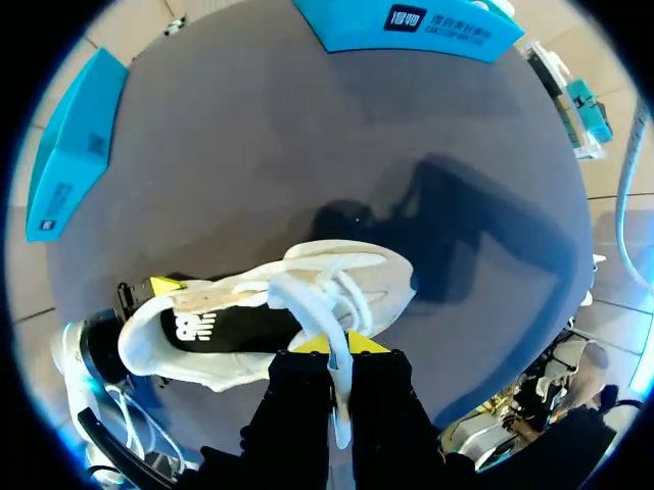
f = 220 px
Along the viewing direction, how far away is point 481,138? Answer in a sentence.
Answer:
Point 481,138 appears at a camera distance of 23.8 centimeters.
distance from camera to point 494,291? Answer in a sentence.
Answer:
Seen from the camera, point 494,291 lies at a depth of 25.1 centimeters.
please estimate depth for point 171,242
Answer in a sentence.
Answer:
In this image, the depth of point 171,242 is roughly 20.4 centimeters.
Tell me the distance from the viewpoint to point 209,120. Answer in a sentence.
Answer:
In camera coordinates, point 209,120 has a depth of 19.9 centimeters.
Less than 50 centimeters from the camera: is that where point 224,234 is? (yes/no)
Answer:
yes
